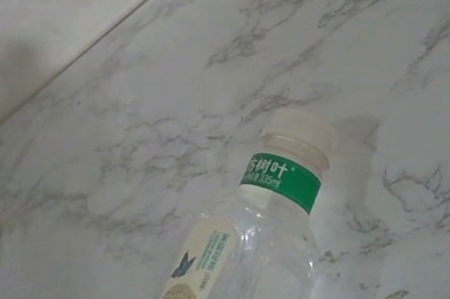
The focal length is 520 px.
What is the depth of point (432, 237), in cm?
22.9
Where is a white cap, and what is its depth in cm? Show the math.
Pixel: (297, 125)
Edges: (270, 119), (337, 141)
Apparent span = sqrt((337 - 270)^2 + (141 - 119)^2) = 71 px
Physical span ≈ 3.7 cm
Distance = focal length * physical span / apparent span = 520 * 3.7 / 71 = 27.1 cm
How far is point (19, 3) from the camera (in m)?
0.612
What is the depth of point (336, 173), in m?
0.283
